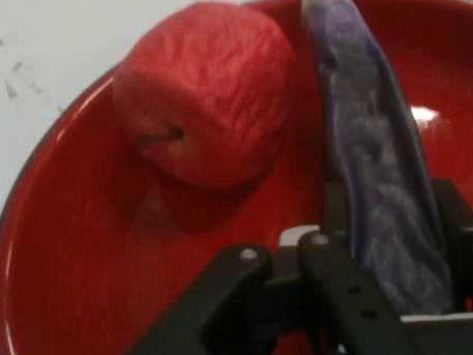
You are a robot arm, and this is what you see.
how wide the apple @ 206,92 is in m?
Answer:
0.07 meters.
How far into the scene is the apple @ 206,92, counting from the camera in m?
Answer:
0.23 meters.
